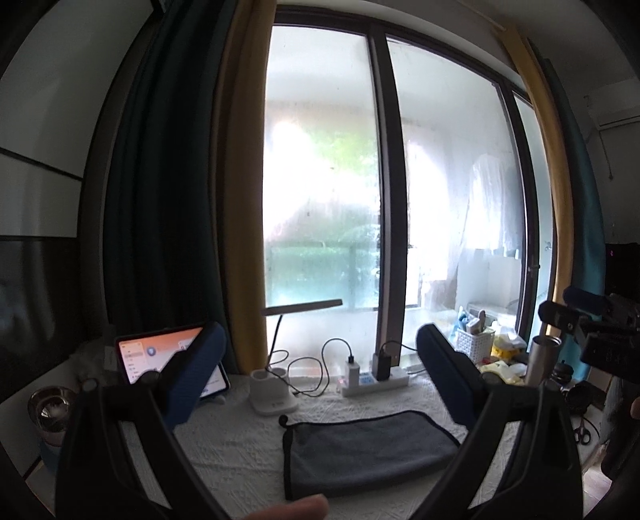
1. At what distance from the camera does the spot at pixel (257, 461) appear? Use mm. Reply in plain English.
I'd estimate 300 mm.
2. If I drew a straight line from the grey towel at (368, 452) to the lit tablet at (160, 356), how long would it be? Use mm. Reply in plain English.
Somewhere around 453 mm.
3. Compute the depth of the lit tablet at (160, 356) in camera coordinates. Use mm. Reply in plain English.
Its depth is about 413 mm.
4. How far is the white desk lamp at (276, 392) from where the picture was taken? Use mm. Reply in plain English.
It's roughly 498 mm from the lens.
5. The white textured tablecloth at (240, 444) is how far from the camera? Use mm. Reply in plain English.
I'd say 338 mm.
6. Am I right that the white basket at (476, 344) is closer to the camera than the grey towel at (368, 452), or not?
Nope.
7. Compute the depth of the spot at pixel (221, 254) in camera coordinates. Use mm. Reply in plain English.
The spot at pixel (221, 254) sits about 540 mm away.
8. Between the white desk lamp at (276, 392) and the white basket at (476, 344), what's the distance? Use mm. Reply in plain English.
Approximately 560 mm.
